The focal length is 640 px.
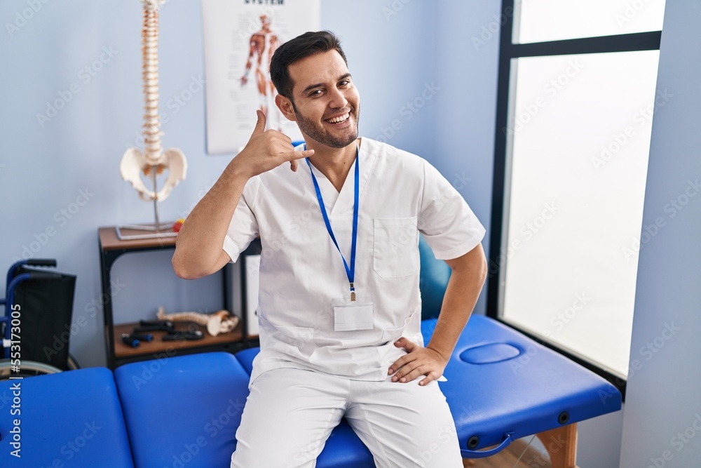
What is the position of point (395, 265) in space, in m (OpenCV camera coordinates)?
(0.13, 0.09, 1.85)

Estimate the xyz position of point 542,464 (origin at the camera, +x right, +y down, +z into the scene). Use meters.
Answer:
(0.76, 0.91, 2.53)

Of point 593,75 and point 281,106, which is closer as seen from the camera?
point 281,106

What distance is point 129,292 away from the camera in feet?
10.1

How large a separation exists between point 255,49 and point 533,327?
1.86 metres

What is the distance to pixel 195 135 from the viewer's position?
3062mm

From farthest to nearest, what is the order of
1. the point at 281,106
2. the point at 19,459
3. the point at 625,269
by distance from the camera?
1. the point at 625,269
2. the point at 281,106
3. the point at 19,459

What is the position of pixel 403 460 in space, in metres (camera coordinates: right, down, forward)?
(0.13, 0.56, 1.58)

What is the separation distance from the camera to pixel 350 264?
182 centimetres

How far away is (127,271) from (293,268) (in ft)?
5.07

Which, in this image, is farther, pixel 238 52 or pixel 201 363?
pixel 238 52

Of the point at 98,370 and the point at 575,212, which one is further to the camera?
the point at 575,212

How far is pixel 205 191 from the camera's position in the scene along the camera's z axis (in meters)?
3.12

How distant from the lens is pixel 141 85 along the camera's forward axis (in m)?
2.91

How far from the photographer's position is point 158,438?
1635 mm

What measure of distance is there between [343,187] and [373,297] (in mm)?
326

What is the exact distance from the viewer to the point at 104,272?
2750 millimetres

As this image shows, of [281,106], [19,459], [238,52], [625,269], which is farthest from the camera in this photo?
[238,52]

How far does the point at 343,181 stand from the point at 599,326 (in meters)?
1.38

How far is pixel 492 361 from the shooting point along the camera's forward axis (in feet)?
6.87

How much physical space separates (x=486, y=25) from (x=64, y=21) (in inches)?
74.1

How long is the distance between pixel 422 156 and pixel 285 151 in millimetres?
2002

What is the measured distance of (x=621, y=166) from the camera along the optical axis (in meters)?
2.44
